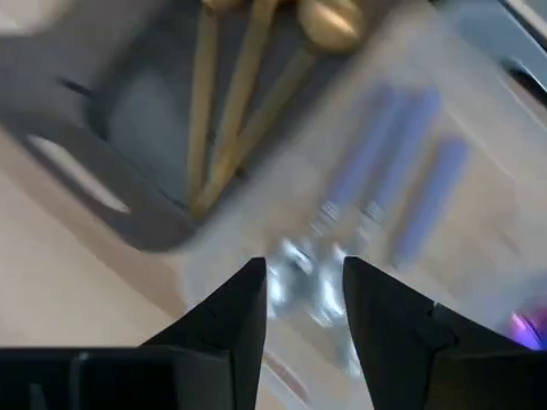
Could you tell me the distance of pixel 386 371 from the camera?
77 mm

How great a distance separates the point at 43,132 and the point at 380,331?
0.257 meters

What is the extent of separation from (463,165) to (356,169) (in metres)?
0.069

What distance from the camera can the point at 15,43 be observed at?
24.8cm

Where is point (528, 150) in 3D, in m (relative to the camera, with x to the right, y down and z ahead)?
(0.165, -0.035, 0.236)

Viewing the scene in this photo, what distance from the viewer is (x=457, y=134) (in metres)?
0.238

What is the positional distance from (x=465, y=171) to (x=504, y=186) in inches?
1.07

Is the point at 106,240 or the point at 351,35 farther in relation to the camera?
the point at 106,240

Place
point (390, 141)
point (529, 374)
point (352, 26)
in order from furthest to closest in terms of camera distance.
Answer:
point (390, 141) → point (352, 26) → point (529, 374)

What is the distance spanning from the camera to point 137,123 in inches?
9.70

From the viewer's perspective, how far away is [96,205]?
0.249 meters

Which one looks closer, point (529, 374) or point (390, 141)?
point (529, 374)

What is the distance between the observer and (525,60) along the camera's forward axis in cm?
23.4

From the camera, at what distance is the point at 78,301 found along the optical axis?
25.1 centimetres

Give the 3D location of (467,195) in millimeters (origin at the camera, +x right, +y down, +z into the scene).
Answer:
(126, -6, 239)

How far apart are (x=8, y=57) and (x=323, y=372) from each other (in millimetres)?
300

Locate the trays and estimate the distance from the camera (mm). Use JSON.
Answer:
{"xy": [302, 298], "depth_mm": 241}

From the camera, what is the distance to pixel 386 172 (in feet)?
0.788
